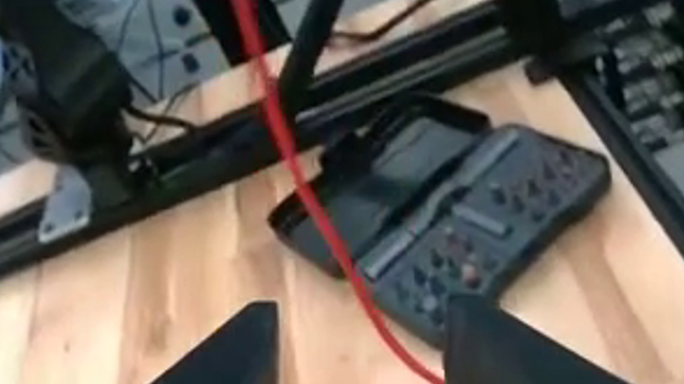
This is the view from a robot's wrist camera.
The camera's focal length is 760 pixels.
viewer distance to the spot at pixel <91, 110>: 590 mm.
the spot at pixel <91, 110> to the spot at pixel <603, 24> straight line: 405 mm.
range the spot at pixel <399, 115> to the spot at pixel <459, 250>: 175 mm.
depth gap the spot at pixel <215, 299> vs the spot at pixel <459, 250>: 84 mm.
camera depth of the spot at pixel <250, 247>: 575 mm.
est. distance the spot at pixel <250, 247> to the spot at pixel <226, 173>: 95 mm.
